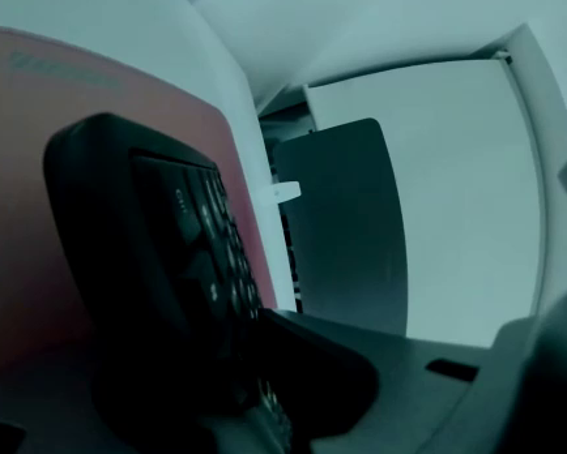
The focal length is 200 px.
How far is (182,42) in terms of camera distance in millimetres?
161

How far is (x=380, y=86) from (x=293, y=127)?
0.487 m

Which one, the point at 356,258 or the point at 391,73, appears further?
the point at 391,73

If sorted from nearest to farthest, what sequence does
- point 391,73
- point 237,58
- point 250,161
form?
point 250,161 → point 237,58 → point 391,73

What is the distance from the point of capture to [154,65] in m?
0.115

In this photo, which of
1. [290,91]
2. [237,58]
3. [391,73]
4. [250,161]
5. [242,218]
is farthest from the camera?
[290,91]

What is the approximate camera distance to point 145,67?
10.4cm

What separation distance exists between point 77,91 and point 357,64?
0.748m

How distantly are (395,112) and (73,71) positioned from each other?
695mm

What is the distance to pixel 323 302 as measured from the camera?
444mm

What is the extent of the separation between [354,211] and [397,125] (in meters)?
0.346

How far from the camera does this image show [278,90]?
598 mm

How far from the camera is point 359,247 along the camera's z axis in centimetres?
41.3

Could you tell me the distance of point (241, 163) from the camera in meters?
0.255

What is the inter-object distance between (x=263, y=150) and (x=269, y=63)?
0.277 m

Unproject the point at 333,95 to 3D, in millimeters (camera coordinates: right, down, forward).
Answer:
(169, -390, 540)

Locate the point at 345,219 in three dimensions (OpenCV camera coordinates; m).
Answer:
(0.127, -0.014, 0.412)

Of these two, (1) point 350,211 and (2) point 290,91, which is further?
(2) point 290,91

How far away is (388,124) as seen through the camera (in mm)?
530

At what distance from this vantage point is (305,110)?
2.619 feet

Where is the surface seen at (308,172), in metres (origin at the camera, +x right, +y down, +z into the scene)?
(0.055, -0.112, 0.412)

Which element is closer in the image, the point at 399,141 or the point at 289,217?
the point at 289,217

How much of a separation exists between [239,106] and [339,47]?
380 mm
